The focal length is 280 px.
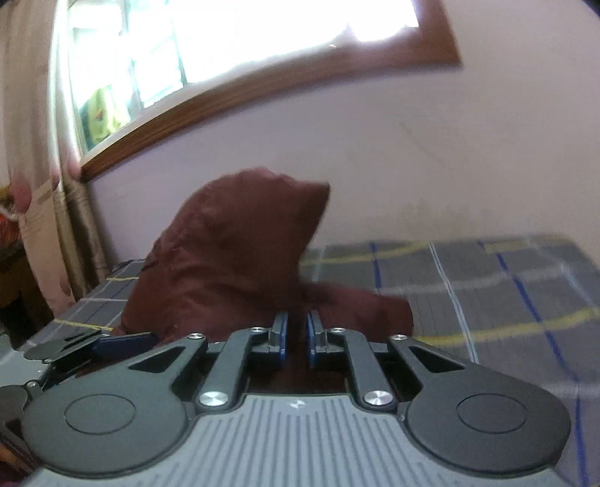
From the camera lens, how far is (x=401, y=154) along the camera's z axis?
44.8 cm

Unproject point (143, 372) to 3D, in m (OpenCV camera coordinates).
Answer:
(-0.046, 0.033, 0.064)

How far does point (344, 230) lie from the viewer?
56.2cm

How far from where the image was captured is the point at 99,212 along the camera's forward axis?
817mm

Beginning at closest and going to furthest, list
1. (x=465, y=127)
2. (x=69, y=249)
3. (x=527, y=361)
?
(x=527, y=361)
(x=465, y=127)
(x=69, y=249)

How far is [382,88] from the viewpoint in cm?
40.5

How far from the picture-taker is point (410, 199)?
1.570ft

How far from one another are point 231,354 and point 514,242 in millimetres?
520

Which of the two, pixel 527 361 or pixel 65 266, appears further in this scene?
pixel 65 266

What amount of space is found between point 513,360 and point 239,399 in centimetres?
27.9

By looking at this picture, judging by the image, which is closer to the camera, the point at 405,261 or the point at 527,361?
the point at 527,361

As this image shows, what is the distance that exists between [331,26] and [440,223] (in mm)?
450

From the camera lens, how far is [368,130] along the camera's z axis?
0.448 m

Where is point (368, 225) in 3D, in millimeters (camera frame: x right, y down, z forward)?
(124, -59, 534)

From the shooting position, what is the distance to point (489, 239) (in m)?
0.441

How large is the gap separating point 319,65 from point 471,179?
0.340 m

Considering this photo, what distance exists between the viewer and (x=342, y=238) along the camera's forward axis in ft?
1.872

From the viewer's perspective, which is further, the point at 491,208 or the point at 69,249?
the point at 69,249

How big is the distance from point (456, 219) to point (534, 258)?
16.9 cm

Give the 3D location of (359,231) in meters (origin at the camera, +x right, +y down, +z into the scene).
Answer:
(0.109, -0.049, 0.549)

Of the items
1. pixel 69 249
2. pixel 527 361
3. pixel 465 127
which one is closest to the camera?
pixel 527 361

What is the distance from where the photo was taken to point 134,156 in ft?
2.169

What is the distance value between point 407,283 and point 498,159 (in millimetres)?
284
